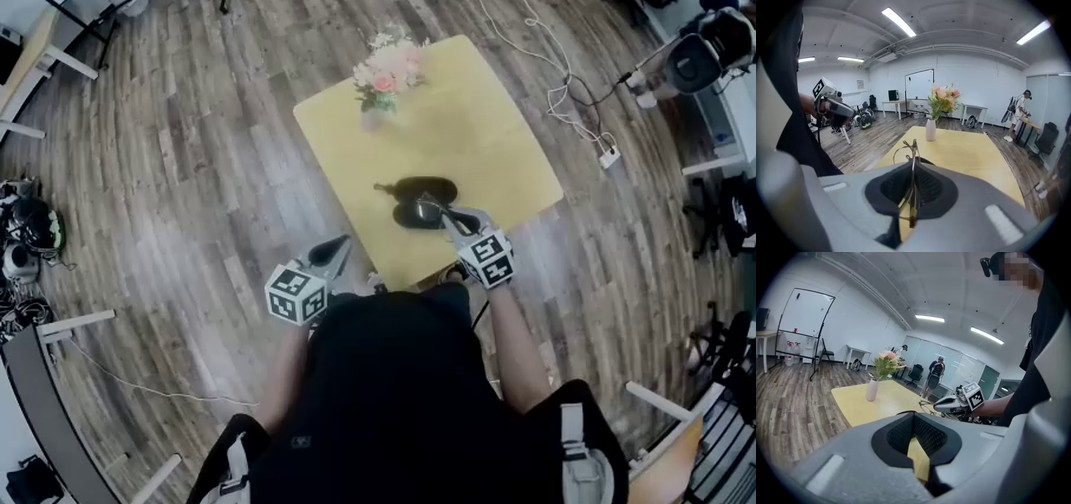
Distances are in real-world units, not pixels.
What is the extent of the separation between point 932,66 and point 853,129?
414.5cm

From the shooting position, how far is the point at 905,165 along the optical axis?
96mm

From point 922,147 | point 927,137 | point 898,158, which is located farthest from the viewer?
point 927,137

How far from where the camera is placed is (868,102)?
476.5 cm

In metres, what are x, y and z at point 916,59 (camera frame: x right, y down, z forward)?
(0.108, -3.124, 2.807)

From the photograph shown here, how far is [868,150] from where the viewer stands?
141.5 centimetres

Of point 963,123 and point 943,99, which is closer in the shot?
point 943,99

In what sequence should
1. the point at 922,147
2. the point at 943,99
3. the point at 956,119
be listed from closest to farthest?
the point at 943,99 < the point at 922,147 < the point at 956,119

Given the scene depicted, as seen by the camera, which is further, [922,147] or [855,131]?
[855,131]

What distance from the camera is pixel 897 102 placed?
288.7 cm

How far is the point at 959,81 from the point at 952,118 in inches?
62.15

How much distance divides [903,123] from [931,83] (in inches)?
65.08

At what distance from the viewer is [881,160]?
1.013 ft

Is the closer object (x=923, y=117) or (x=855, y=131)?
(x=855, y=131)

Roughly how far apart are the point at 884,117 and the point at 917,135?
336.8 cm

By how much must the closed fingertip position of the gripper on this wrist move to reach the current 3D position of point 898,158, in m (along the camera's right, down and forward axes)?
(-0.065, 0.096, 0.219)

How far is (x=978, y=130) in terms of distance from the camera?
200.9 centimetres

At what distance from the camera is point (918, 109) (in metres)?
3.374

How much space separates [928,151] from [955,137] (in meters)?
0.233

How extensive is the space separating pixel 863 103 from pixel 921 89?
12.949ft

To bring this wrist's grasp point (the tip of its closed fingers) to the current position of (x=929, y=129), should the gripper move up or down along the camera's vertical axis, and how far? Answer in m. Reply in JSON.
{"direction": "up", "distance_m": 0.036}

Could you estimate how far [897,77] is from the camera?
3502mm

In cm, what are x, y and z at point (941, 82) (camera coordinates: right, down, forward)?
(116.4, -182.6, 273.5)

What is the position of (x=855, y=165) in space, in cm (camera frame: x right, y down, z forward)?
(-103.2, 70.1, 102.3)

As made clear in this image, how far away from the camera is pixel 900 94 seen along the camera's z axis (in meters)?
3.768

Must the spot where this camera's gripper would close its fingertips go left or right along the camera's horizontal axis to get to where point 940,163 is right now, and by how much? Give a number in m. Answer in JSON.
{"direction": "right", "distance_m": 0.118}

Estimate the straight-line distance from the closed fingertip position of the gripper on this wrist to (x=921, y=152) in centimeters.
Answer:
26.3
